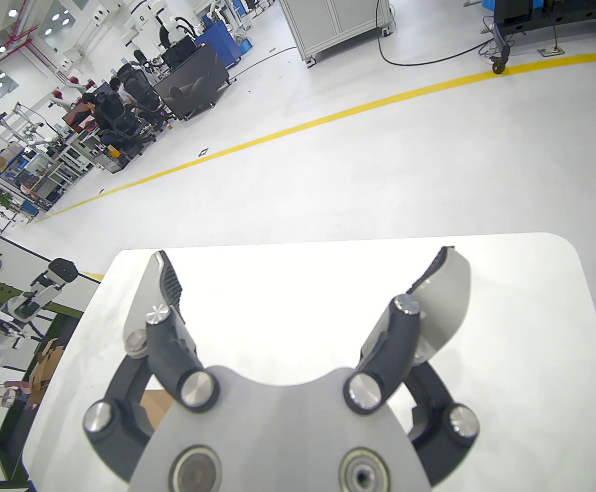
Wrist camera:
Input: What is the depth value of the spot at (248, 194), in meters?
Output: 1.61 m.
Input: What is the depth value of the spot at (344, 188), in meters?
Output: 1.28 m.
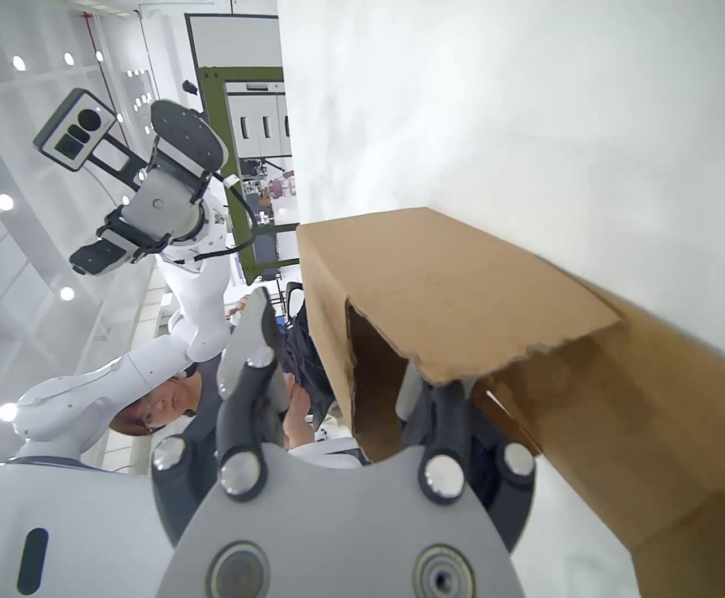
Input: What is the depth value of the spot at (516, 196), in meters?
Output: 0.10 m.
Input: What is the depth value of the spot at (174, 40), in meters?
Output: 3.82 m.
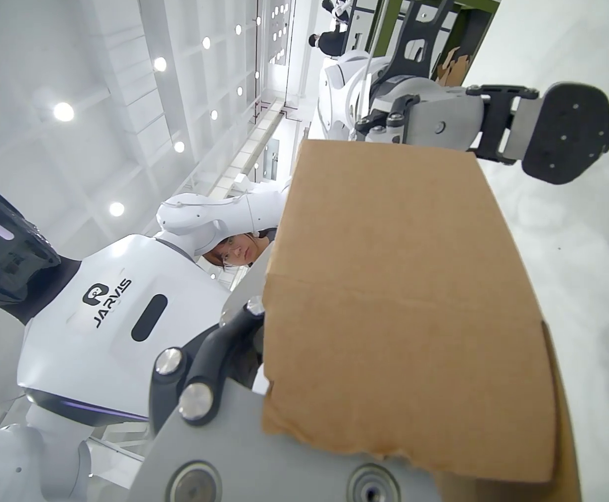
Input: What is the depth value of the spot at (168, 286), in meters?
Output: 0.36 m.
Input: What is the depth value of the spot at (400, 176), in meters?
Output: 0.10 m.
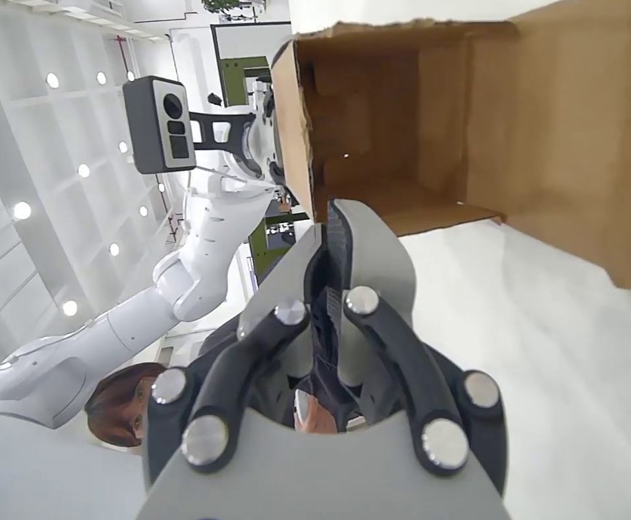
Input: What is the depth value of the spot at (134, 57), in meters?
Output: 5.06 m.
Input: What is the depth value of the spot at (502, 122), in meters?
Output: 0.11 m.
